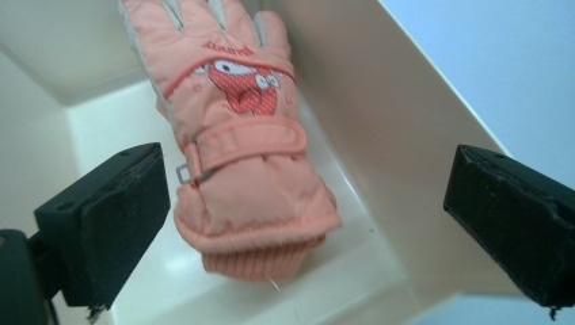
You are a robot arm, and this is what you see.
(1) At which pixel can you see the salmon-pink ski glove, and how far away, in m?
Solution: (239, 148), 0.152m
